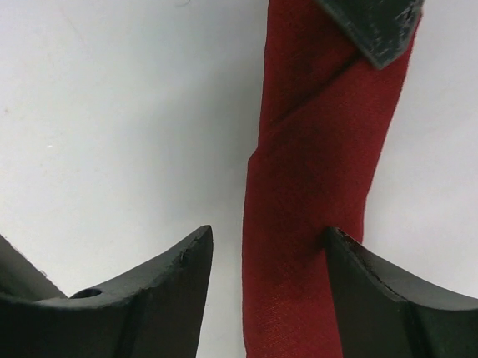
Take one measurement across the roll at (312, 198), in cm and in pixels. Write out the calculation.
Real size ≈ 5.6 cm
Edge pixels: (246, 190), (364, 205)
Apparent size = √((364 - 246)² + (205 - 190)²) = 119 px
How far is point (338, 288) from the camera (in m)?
0.12
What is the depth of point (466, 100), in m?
0.18
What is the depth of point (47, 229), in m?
0.16
